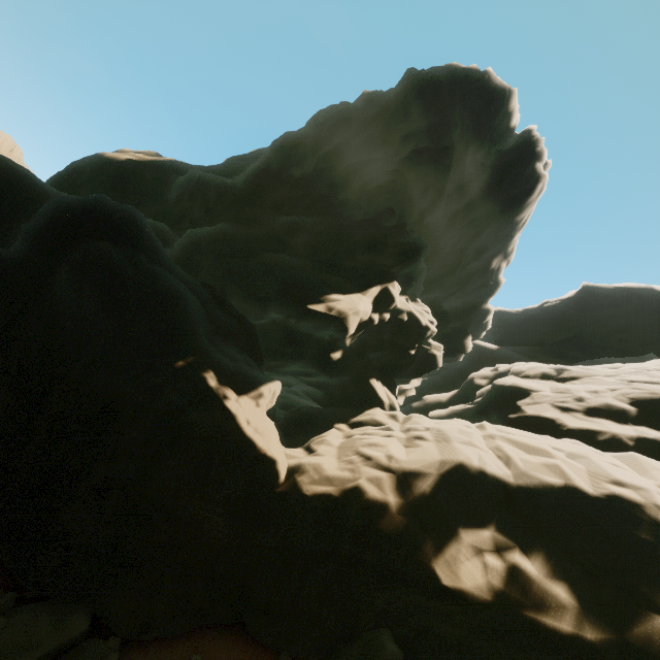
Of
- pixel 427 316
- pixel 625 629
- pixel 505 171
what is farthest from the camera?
pixel 505 171

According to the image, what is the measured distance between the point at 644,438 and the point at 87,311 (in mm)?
18897

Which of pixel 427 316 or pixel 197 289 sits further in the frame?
pixel 427 316

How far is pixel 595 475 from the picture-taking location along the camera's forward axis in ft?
30.6

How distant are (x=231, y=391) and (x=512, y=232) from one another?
27.9m

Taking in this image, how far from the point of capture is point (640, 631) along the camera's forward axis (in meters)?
6.31

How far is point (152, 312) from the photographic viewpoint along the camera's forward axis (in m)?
7.95

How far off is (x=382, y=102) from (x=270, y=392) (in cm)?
1935

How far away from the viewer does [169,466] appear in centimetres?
853

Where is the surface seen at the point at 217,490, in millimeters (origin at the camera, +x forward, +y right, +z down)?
(8492, -2906, 4127)

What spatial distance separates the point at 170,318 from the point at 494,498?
378 inches

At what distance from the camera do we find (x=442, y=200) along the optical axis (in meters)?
20.6

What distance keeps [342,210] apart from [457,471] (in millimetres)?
14618

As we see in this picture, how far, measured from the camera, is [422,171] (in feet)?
62.6

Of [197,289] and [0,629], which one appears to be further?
[197,289]

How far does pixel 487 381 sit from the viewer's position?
28.4 metres

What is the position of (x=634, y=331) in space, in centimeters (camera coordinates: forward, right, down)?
(4016, 3708, 19)

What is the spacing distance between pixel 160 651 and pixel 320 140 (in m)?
23.1

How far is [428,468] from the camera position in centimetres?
900

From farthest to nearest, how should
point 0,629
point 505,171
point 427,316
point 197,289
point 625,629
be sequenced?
point 505,171 → point 427,316 → point 197,289 → point 0,629 → point 625,629

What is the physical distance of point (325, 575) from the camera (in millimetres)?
7934

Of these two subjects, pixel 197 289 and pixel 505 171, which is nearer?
pixel 197 289

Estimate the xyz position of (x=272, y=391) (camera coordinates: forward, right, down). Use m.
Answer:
(10.21, -1.77, 1.90)
